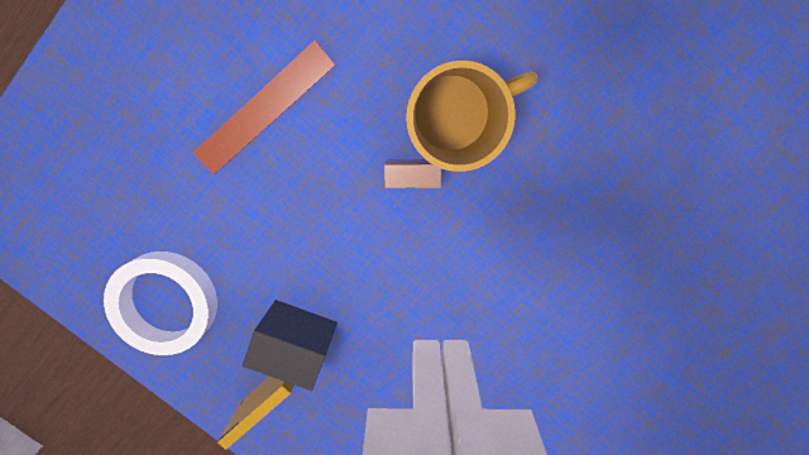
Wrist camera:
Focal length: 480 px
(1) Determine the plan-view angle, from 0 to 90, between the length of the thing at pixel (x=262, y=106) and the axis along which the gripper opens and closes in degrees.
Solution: 40 degrees.
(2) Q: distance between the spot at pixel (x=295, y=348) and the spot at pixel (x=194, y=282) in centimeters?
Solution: 12.7 centimetres.
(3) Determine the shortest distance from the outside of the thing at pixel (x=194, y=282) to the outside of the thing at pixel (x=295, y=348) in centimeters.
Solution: 5.4 centimetres.
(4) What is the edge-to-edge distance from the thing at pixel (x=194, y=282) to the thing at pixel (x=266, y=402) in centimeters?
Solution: 8.3 centimetres.
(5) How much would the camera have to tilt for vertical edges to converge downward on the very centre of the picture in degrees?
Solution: 15 degrees.
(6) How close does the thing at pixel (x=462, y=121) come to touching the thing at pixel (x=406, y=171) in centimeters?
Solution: 0.6 centimetres.
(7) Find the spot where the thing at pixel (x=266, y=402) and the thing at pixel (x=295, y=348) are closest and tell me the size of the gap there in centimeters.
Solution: 0.7 centimetres.
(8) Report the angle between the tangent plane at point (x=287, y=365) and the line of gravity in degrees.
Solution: 90 degrees.
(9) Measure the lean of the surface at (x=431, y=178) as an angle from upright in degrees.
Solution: 90 degrees.
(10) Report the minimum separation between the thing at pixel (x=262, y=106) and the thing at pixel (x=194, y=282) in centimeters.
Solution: 9.4 centimetres.
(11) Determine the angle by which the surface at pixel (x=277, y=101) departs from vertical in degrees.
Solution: 90 degrees.
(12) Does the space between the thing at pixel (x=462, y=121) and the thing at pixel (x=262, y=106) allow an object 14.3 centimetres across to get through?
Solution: No.
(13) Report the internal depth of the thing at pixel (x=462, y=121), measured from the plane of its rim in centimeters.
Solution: 9.6 centimetres.
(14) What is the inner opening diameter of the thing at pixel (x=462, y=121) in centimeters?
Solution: 7.0 centimetres.
